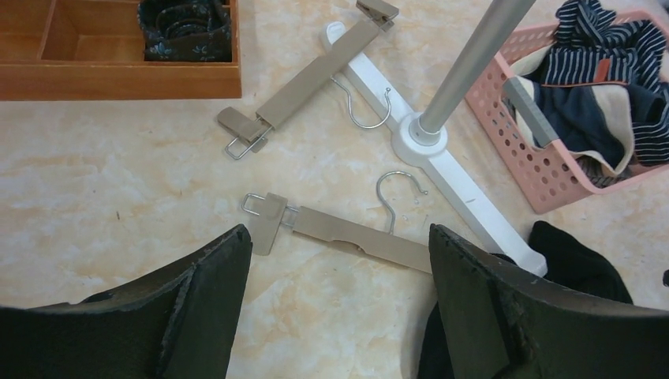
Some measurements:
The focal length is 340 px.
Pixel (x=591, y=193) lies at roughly 0.31 m from the camera.
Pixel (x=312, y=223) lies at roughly 0.33 m from the camera.
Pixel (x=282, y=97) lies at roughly 0.37 m from the camera.
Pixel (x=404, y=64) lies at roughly 0.45 m from the camera.
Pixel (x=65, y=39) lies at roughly 0.34 m from the camera.
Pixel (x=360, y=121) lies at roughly 0.40 m from the camera.
